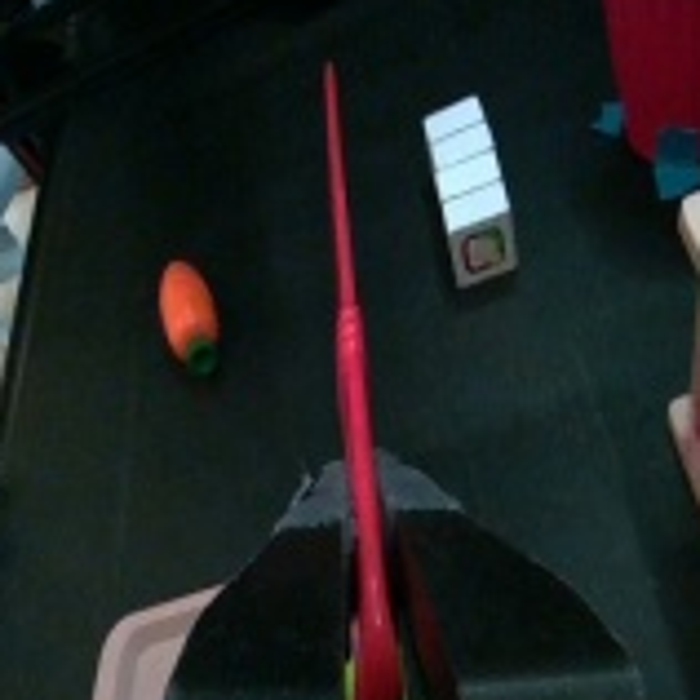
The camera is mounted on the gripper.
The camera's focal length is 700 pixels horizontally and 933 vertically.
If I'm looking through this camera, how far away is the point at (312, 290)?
It's 0.480 meters away.
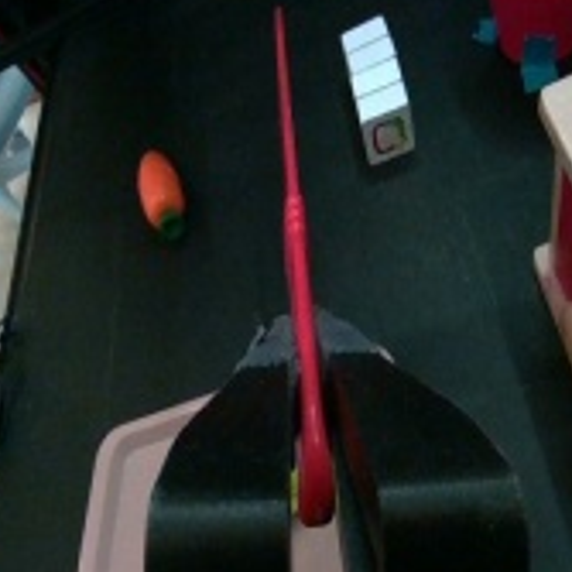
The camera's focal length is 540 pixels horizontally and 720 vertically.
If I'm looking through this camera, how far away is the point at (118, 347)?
It's 0.437 meters away.
